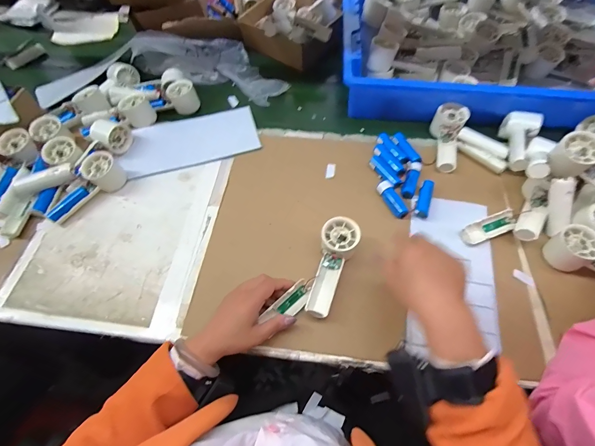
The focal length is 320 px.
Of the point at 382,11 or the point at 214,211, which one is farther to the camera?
the point at 382,11

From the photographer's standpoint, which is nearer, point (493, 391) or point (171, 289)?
point (493, 391)

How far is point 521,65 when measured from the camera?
0.690m

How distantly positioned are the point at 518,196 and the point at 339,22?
22.25 inches

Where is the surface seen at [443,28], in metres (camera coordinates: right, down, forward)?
(0.344, -0.456, 0.742)

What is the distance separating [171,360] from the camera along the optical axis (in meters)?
0.389

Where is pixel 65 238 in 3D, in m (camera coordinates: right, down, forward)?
(-0.403, 0.026, 0.548)

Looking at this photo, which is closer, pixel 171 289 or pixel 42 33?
pixel 171 289

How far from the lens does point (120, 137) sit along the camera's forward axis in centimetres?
63.1

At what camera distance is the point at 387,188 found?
0.561 meters

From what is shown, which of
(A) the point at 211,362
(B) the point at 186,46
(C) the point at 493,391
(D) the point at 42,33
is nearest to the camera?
(C) the point at 493,391

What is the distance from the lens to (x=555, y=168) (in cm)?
50.6

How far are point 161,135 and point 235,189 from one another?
21.8 cm

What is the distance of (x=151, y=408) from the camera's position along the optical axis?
0.358 meters

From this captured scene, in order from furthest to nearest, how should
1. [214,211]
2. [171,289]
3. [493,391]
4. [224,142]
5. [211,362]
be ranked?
1. [224,142]
2. [214,211]
3. [171,289]
4. [211,362]
5. [493,391]

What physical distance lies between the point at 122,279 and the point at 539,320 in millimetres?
642

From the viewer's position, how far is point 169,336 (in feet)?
1.505

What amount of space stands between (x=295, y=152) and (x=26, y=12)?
0.961m

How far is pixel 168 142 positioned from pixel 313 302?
452 millimetres

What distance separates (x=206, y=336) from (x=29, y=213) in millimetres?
424

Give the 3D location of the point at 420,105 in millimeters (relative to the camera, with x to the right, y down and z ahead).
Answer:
(250, -240, 643)

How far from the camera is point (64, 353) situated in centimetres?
69.3

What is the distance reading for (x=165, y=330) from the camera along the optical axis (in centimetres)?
46.3
